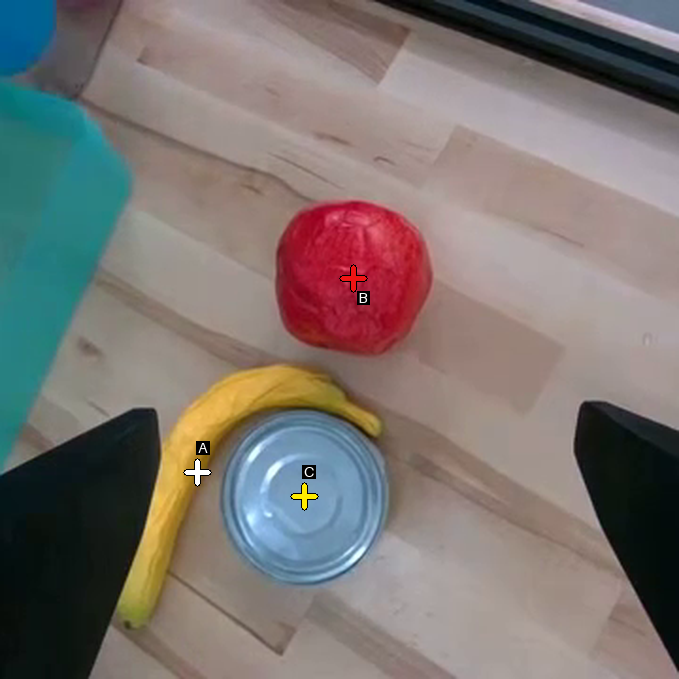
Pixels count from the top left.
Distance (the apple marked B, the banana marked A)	139 mm
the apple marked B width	74 mm
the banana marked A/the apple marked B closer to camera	the apple
